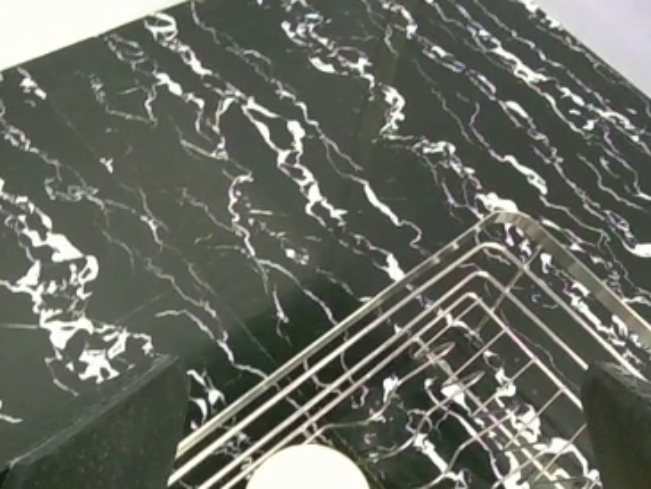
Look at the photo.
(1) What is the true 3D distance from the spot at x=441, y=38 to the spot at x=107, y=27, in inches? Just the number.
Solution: 12.8
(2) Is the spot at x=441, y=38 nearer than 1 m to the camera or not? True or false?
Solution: true
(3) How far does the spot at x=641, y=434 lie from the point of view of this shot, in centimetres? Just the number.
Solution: 11.2
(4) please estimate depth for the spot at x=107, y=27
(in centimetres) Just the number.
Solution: 66.5
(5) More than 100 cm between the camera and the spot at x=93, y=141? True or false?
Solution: false
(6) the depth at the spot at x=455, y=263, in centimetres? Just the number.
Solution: 56.6
